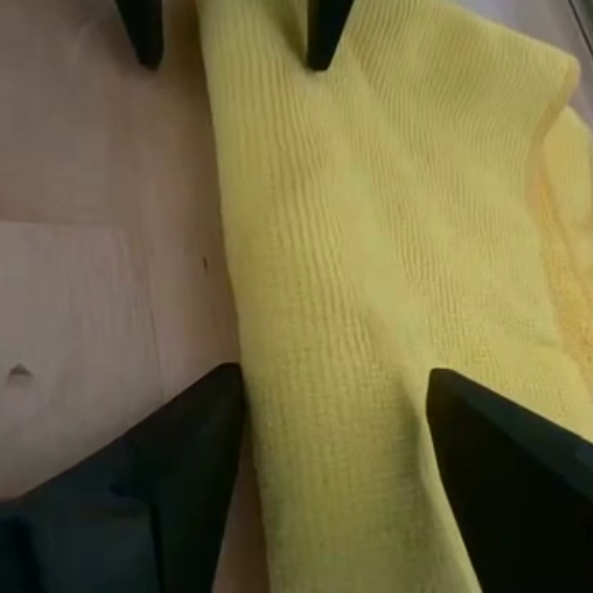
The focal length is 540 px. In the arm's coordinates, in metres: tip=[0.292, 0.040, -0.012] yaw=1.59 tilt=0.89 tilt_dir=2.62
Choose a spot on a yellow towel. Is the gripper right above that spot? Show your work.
Yellow towel: at (419, 261)
Going straight down, the gripper lands at: (339, 386)
Offset right in the image ≈ 0.034 m
Offset up in the image ≈ 0.039 m
Image right, in the arm's axes = (cos(yaw), sin(yaw)) = (cos(1.59), sin(1.59)) = (-0.019, 1.000)
Image up, in the arm's axes = (-sin(yaw), cos(yaw)) = (-1.000, -0.019)
Move = offset right × image right + offset up × image up = 0.034 × (-0.019, 1.000) + 0.039 × (-1.000, -0.019) = (-0.040, 0.033) m
New position = tip + move = (0.292, 0.040) + (-0.040, 0.033) = (0.252, 0.073) m
Distance to move = √((-0.040)² + 0.033²) = 0.052 m
Lined up (within 0.02 m)? 0.052 ≥ 0.02, so no
